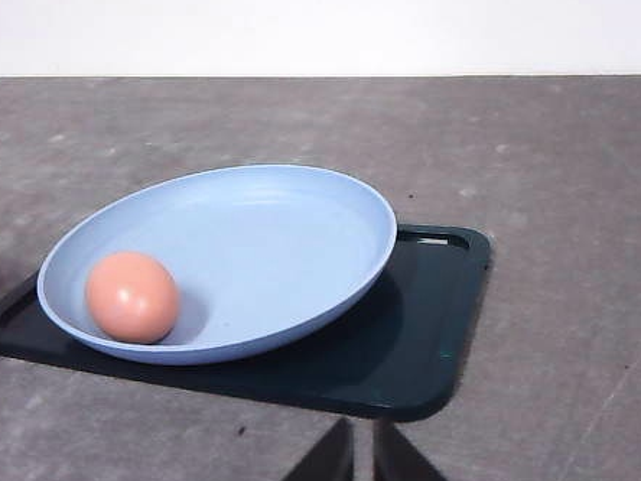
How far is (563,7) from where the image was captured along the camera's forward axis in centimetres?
65.4

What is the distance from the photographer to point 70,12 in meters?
0.827

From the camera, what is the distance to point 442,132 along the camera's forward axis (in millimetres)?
579

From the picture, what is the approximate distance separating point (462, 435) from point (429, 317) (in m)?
0.081

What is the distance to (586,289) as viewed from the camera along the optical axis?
0.352 meters

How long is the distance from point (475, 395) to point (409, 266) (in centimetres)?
11.1

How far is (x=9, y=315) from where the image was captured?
38.5cm

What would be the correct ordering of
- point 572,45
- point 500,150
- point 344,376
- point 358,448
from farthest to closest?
point 572,45 > point 500,150 > point 344,376 > point 358,448

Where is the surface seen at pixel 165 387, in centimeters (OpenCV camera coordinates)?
(-7.6, 7.2, 32.2)

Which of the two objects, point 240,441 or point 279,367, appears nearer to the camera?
point 240,441

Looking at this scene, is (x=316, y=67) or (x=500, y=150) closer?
(x=500, y=150)

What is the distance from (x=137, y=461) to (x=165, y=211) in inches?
8.02

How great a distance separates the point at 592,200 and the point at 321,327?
236 millimetres

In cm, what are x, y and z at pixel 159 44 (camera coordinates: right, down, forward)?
(-19.1, -23.3, 81.1)

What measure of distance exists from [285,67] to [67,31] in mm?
281

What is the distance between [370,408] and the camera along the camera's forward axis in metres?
0.284

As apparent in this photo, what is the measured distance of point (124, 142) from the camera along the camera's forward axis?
63.9 centimetres

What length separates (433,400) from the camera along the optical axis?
28.2cm

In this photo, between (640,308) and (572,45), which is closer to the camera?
(640,308)

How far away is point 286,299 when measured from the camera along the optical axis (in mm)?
362

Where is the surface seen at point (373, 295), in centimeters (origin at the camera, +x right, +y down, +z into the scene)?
(2.9, 3.1, 36.3)

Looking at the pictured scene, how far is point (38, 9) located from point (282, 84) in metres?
0.326

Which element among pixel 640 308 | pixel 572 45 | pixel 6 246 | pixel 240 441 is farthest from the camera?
pixel 572 45
